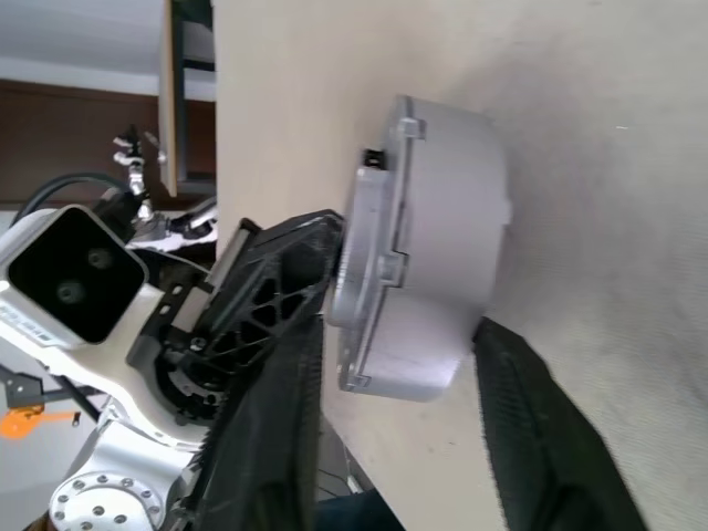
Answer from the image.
The distance from the camera to the short round silver-walled motor housing is 3.3 inches.
The span of the short round silver-walled motor housing from edge to edge is 1.2 inches.
In the real world, the longest dimension of the short round silver-walled motor housing is about 2.6 inches.
